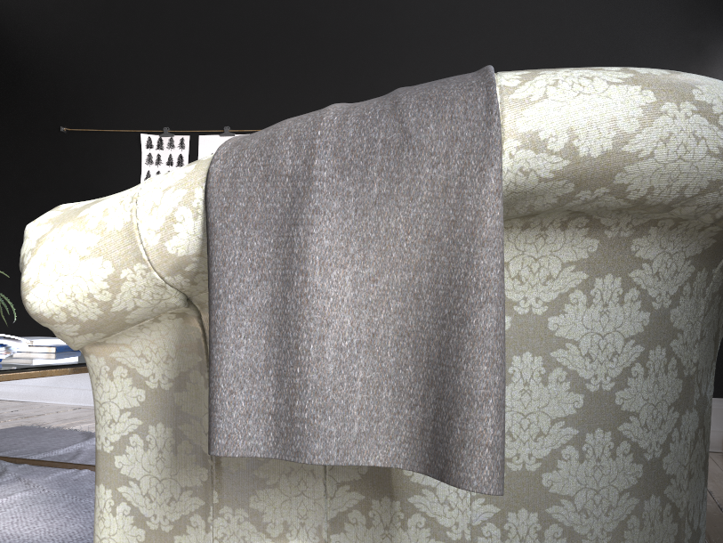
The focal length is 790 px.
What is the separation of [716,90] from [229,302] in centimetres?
70

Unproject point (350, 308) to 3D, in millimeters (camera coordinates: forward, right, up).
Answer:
(1020, -14, -48)

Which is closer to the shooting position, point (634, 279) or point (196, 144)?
point (634, 279)

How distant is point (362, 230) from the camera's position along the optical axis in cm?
102

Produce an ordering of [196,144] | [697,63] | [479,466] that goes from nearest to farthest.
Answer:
[479,466] → [697,63] → [196,144]

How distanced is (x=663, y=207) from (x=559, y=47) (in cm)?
446

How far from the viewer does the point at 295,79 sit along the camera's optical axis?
5750mm

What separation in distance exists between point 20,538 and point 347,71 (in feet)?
13.0

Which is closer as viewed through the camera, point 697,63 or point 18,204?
point 697,63

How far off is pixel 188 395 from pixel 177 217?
1.14 feet

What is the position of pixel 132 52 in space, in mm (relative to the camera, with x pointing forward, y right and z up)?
(6145, -1775, 1694)

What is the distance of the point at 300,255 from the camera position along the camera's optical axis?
1.02 m

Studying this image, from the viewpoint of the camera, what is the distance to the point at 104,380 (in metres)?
1.34

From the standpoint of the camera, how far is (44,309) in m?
1.18

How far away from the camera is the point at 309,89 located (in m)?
5.72

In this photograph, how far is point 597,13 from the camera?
5182mm

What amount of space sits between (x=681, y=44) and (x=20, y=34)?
503 cm

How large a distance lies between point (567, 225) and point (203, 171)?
527mm

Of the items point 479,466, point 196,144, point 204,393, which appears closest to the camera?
point 479,466

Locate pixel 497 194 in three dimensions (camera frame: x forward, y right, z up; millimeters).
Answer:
(979, 169, 95)

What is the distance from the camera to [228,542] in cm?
127

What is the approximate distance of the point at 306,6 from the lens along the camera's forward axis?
18.9ft
